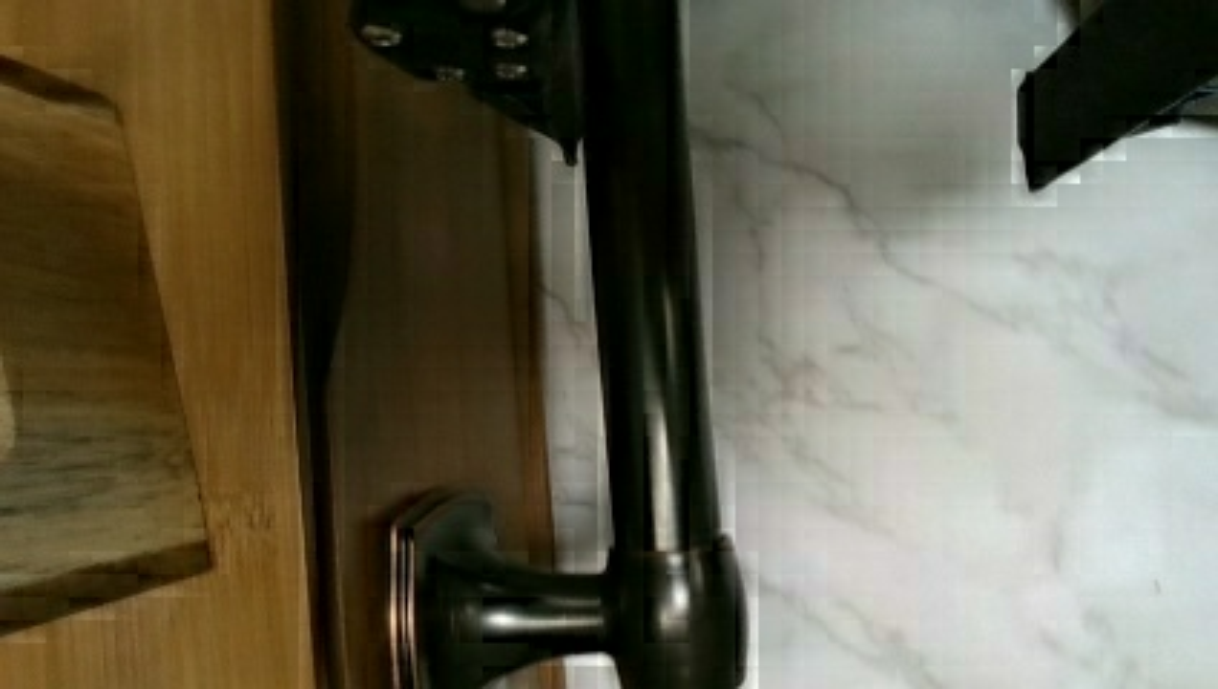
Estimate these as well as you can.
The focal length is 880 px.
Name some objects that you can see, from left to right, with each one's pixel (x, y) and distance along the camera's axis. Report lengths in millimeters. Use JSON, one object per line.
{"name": "brown wooden board", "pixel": [99, 480], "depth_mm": 122}
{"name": "dark bronze handle", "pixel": [667, 604], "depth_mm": 167}

